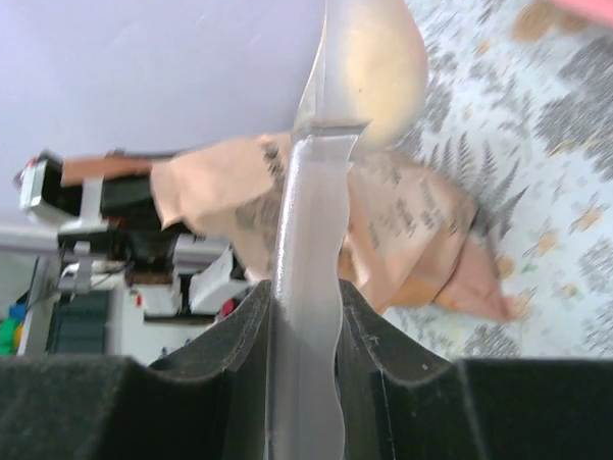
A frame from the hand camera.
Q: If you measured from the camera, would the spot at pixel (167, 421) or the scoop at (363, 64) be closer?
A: the spot at pixel (167, 421)
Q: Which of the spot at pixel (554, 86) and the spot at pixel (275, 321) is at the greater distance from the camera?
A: the spot at pixel (554, 86)
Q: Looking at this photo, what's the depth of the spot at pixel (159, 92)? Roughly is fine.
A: 69cm
